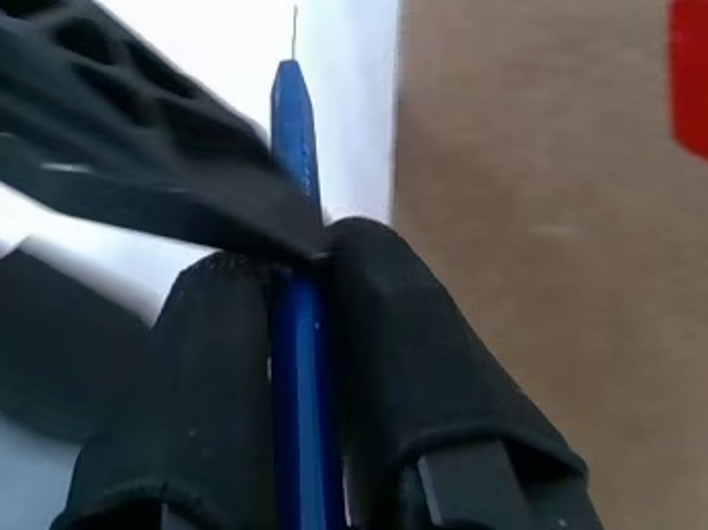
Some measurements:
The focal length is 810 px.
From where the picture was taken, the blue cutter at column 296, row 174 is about 10.3 cm away.
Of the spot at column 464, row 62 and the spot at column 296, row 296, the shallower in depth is the spot at column 296, row 296.
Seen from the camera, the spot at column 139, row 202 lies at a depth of 8.7 cm.
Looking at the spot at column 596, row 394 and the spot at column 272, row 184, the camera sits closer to the spot at column 272, row 184.
